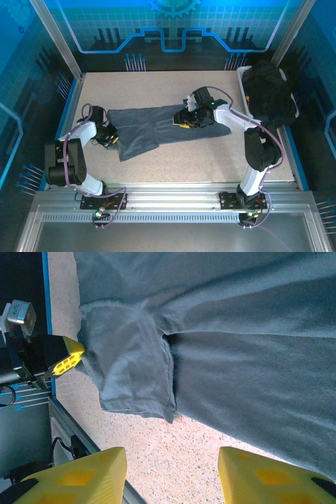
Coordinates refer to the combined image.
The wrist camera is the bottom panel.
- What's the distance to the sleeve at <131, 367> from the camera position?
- Approx. 29.9cm
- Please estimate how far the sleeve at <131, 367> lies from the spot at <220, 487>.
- Approx. 19.0cm
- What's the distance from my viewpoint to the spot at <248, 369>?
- Approx. 17.4cm
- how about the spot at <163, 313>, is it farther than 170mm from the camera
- Yes
